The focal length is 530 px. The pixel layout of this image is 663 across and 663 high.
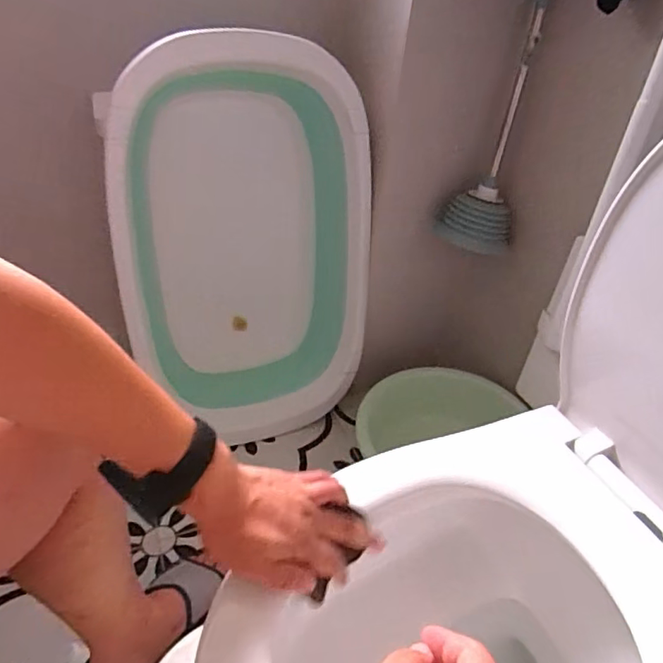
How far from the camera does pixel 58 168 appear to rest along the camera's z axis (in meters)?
1.138

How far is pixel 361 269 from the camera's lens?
112.3 centimetres

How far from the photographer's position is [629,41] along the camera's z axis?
716 millimetres

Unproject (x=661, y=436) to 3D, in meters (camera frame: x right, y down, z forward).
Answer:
(0.358, 0.114, 0.556)

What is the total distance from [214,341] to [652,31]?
1.033 metres

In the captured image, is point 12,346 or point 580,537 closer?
point 12,346

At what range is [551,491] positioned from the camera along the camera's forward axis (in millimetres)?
550

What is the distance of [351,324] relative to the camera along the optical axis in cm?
117.1

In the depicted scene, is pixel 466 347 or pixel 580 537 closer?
pixel 580 537

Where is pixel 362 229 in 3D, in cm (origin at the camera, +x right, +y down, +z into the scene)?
(6.6, -21.1, 107.2)

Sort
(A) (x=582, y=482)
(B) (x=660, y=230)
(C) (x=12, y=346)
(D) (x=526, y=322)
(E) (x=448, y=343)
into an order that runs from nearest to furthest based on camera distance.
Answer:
(C) (x=12, y=346) < (B) (x=660, y=230) < (A) (x=582, y=482) < (D) (x=526, y=322) < (E) (x=448, y=343)

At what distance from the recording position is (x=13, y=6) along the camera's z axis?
878 millimetres

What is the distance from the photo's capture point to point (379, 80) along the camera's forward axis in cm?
109.5

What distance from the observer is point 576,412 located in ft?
2.056

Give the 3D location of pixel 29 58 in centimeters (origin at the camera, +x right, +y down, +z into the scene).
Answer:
(-54.1, -49.3, 95.8)

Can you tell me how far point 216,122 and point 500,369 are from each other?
2.459ft

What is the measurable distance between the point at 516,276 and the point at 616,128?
0.303 metres

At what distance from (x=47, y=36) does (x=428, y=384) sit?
0.946 metres

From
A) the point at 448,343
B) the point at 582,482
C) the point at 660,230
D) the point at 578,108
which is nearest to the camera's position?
the point at 660,230

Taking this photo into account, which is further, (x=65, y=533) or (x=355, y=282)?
(x=355, y=282)

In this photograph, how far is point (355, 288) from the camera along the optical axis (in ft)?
3.754

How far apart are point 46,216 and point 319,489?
1012 mm

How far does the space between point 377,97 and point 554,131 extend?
420 mm
